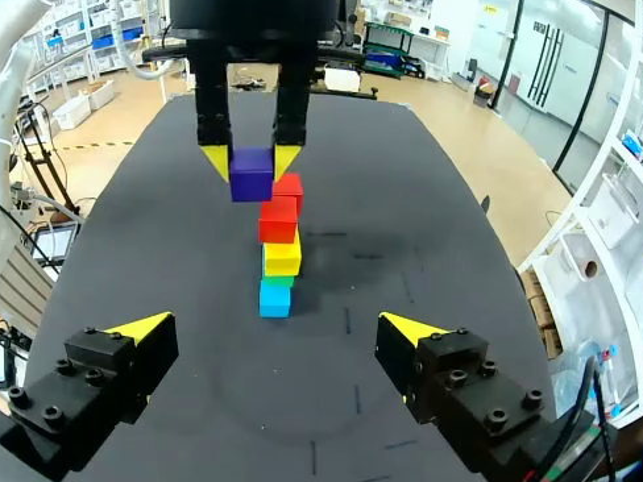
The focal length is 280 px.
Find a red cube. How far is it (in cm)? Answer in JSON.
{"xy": [279, 216], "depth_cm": 22.6}
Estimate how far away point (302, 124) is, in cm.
17.8
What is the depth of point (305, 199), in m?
0.41
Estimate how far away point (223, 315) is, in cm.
28.2
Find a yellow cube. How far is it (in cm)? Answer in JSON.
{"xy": [282, 258], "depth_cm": 23.5}
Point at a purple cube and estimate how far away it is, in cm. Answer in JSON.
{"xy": [253, 170], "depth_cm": 19.1}
